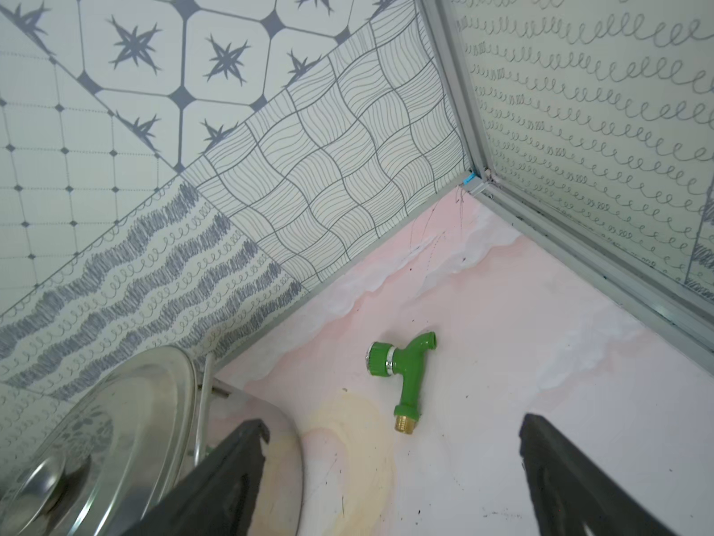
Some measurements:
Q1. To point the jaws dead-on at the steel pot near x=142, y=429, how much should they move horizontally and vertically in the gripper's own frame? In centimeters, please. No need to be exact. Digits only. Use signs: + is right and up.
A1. (-22, -15)

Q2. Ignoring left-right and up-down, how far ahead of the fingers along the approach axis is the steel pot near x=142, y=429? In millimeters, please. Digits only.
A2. 111

